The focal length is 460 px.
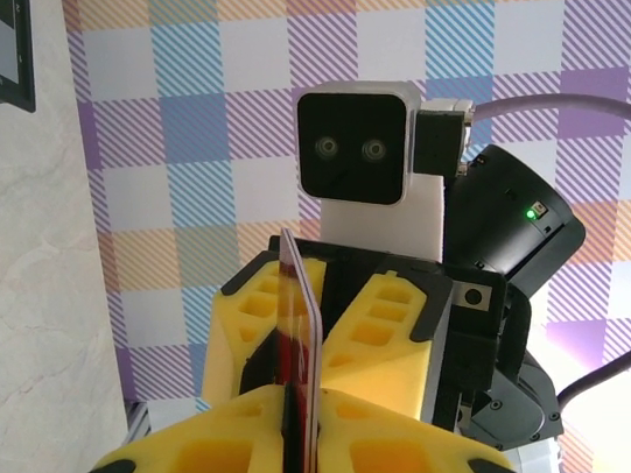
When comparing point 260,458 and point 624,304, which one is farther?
point 624,304

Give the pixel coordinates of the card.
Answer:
(302, 306)

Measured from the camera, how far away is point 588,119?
611 mm

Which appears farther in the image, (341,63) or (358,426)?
(341,63)

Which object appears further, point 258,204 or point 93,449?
point 258,204

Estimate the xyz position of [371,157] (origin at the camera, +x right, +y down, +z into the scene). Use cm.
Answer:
(2.0, -2.8, 16.6)

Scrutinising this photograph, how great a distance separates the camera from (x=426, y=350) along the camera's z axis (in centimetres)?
11.4

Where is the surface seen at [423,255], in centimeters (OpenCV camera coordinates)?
(4.4, 0.8, 18.7)

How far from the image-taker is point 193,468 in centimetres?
6.7

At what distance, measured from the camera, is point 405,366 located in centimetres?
11.1

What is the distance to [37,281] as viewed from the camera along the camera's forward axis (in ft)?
1.37

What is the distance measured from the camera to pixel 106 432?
0.55 meters

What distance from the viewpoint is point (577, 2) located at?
58.2cm

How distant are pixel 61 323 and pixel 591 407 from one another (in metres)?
0.76

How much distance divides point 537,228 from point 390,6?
452mm

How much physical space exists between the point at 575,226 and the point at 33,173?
17.53 inches

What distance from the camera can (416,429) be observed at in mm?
71

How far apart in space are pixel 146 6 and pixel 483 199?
52.8 centimetres
